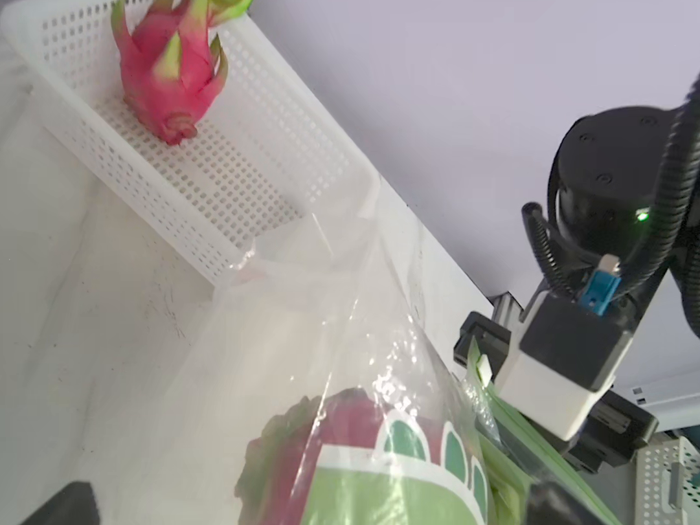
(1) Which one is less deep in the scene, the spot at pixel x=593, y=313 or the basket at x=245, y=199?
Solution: the spot at pixel x=593, y=313
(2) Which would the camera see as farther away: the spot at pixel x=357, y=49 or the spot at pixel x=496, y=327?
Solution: That's the spot at pixel x=357, y=49.
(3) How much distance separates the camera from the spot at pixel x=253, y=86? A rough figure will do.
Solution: It's roughly 0.55 m from the lens.
